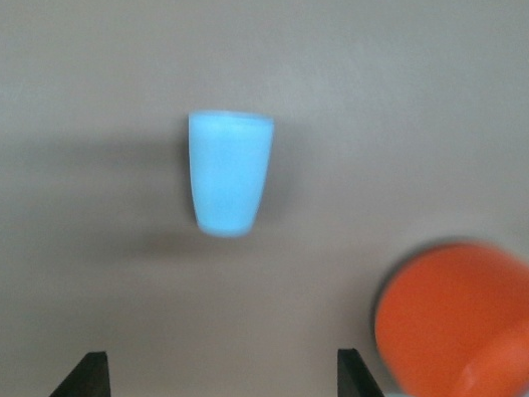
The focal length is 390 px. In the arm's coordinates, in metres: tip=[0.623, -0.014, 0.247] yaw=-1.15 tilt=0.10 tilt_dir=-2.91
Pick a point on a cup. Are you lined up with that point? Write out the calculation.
Cup: pixel (230, 173)
Spot straight below the gripper: (239, 233)
Offset right in the picture ≈ -0.006 m
Offset up in the picture ≈ 0.057 m
Picture right, in the arm's axes = (cos(yaw), sin(yaw)) = (cos(-1.15), sin(-1.15)) = (0.408, -0.913)
Picture up, in the arm's axes = (-sin(yaw), cos(yaw)) = (0.913, 0.408)
Move = offset right × picture right + offset up × picture up = -0.006 × (0.408, -0.913) + 0.057 × (0.913, 0.408) = (0.050, 0.029) m
Target = tip + move = (0.623, -0.014) + (0.050, 0.029) = (0.673, 0.015) m
Length of the move = √(0.050² + 0.029²) = 0.058 m
Lined up (within 0.02 m)? 0.058 ≥ 0.02, so no
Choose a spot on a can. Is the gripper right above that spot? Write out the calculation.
Can: pixel (468, 334)
Spot straight below the gripper: (239, 233)
Offset right in the picture ≈ 0.176 m
Offset up in the picture ≈ -0.059 m
Picture right, in the arm's axes = (cos(yaw), sin(yaw)) = (cos(-1.15), sin(-1.15)) = (0.408, -0.913)
Picture up, in the arm's axes = (-sin(yaw), cos(yaw)) = (0.913, 0.408)
Move = offset right × picture right + offset up × picture up = 0.176 × (0.408, -0.913) + (-0.059) × (0.913, 0.408) = (0.018, -0.185) m
Target = tip + move = (0.623, -0.014) + (0.018, -0.185) = (0.641, -0.199) m
Length of the move = √(0.018² + (-0.185)²) = 0.186 m
Lined up (within 0.02 m)? 0.186 ≥ 0.02, so no
